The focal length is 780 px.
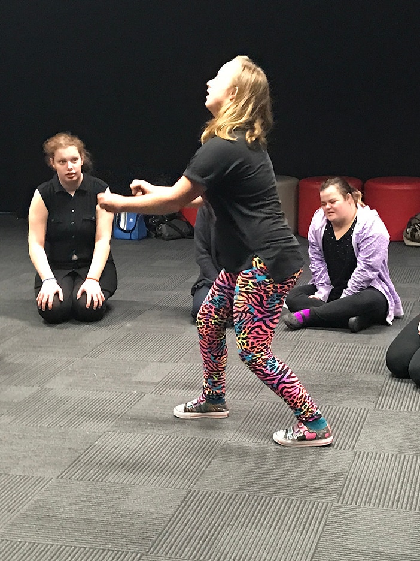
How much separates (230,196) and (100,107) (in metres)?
4.73

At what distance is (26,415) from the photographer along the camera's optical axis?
284 cm

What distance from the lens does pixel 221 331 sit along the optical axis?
260 centimetres

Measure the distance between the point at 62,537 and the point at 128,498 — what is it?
0.25 meters

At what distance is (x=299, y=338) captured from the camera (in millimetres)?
3639

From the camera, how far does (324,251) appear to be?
12.7ft

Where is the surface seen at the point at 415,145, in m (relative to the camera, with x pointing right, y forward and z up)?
(1.62, 6.18, 1.06)

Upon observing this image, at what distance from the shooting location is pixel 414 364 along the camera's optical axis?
2967mm

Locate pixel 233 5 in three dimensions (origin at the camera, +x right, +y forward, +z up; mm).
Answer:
(184, 6270, 2202)

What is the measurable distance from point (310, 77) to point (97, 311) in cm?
323

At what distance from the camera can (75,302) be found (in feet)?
12.9

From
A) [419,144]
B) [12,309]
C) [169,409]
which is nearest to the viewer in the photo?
[169,409]

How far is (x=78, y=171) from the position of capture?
391 cm

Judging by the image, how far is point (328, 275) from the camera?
3.91 m

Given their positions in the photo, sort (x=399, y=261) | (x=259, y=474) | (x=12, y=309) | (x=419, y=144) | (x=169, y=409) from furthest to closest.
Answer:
1. (x=419, y=144)
2. (x=399, y=261)
3. (x=12, y=309)
4. (x=169, y=409)
5. (x=259, y=474)

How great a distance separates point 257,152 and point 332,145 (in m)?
4.19

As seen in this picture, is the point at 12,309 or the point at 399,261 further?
the point at 399,261

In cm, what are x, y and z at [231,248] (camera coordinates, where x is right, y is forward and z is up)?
(7, 241, 10)

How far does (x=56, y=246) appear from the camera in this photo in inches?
161

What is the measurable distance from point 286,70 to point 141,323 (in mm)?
3199

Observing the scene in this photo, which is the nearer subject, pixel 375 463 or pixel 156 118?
pixel 375 463

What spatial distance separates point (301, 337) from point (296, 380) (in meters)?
1.19

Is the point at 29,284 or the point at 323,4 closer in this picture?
the point at 29,284
